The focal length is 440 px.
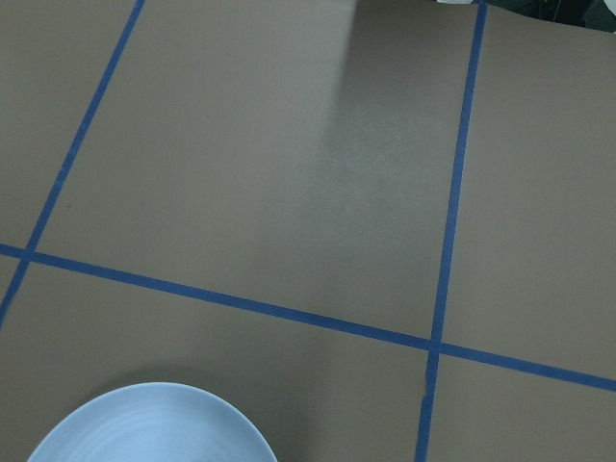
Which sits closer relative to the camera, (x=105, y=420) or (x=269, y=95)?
(x=105, y=420)

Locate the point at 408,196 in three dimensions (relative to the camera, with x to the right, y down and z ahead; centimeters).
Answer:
(10.2, -3.4, 45.6)

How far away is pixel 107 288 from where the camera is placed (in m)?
0.427

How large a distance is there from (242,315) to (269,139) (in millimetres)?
187

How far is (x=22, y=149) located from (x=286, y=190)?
28.5cm

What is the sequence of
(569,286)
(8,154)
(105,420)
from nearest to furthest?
(105,420) → (569,286) → (8,154)

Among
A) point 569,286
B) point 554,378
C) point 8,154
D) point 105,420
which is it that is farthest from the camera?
point 8,154

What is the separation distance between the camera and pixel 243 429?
0.370m

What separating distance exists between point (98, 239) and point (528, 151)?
45.2 centimetres

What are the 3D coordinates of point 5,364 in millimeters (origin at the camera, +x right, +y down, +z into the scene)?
(-279, 124, 406)

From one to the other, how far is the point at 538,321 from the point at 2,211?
0.539 m

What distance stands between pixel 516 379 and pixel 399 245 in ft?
0.522

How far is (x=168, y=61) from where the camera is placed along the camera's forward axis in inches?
19.94

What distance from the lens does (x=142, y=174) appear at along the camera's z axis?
18.25 inches

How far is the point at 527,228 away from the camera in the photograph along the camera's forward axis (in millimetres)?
445

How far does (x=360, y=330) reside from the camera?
0.415m

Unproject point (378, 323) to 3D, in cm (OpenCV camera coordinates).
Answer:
(6.5, 8.8, 41.7)

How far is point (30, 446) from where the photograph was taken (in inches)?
15.17

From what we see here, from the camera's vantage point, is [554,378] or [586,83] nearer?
[554,378]

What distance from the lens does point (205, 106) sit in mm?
488

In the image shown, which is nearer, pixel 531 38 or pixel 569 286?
pixel 569 286

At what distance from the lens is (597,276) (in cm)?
43.1

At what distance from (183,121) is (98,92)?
0.341 ft
